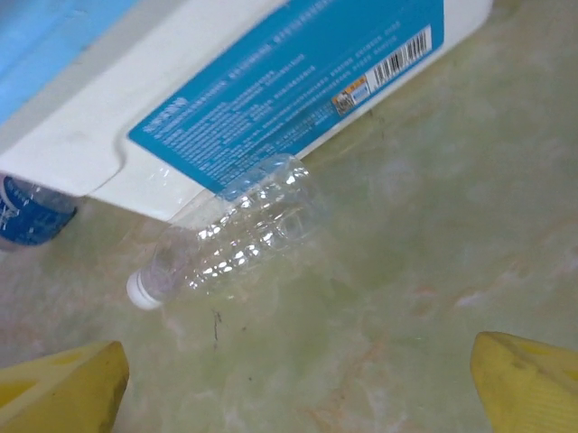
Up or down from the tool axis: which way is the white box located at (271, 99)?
Up.
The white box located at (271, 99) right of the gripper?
No.
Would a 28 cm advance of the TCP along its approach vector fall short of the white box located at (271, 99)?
No.
